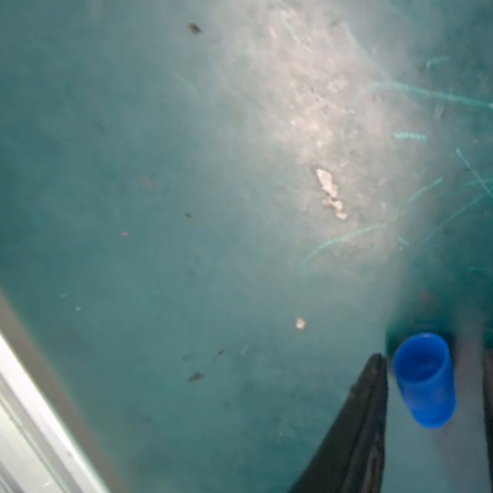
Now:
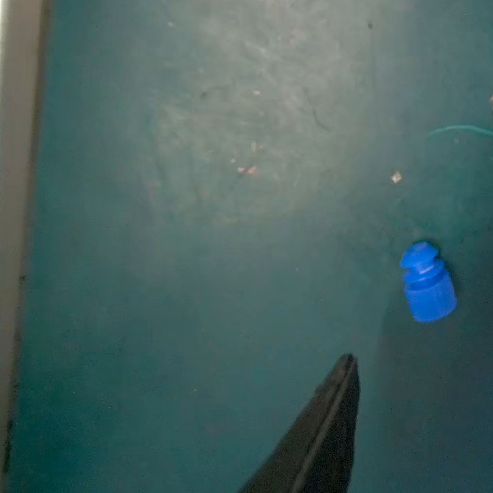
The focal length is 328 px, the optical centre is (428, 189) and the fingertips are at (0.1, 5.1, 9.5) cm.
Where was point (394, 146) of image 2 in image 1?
[280, 295]
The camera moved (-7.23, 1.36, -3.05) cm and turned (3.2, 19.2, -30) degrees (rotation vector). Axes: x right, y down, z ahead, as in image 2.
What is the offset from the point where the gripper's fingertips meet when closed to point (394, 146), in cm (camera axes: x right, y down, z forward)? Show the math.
Match in image 1: (280, 295)
Lens distortion: small
Corrected for the turn = (280, 295) rotated by (-3.2, -19.2, 30) degrees = (63, 198)
Disparity in x = 63 - 394 = -331 px
Pixels from centre = 63 - 428 = -365 px
Depth = (focal length * move right - pixels from centre * move ahead) / disparity = (328 * (-7.23) - (-365) * (-3.05)) / (-331) = (-2371.44 - 1113.25) / (-331) = -3484.69 / (-331) = 10.5 cm
Right of the camera = (x - centre x) * depth / focal length = (394 - 428) * 10.5 / 328 = -1.1 cm
Down from the camera = (y - centre y) * depth / focal length = (146 - 189) * 10.5 / 328 = -1.4 cm
From the fingertips = (right, down, depth) - fingertips = (-1.1, -1.4, 10.5) - (0.1, 5.1, 9.5) = (-1.2, -6.5, 1.0) cm
Would closing now pinch that exact spot? no
